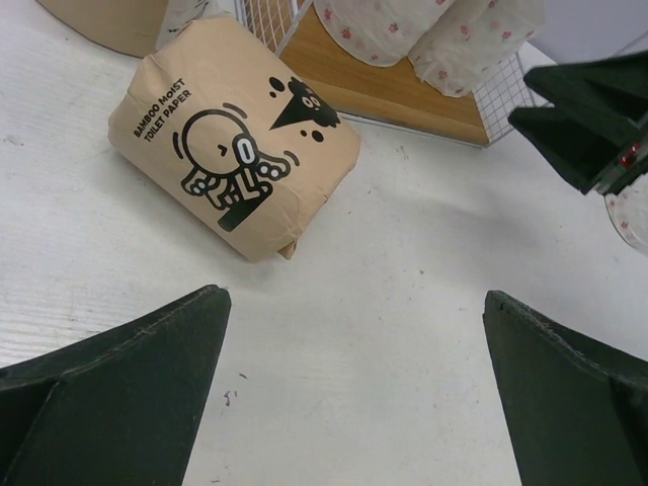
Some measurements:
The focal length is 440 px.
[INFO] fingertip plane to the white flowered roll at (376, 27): 33 centimetres
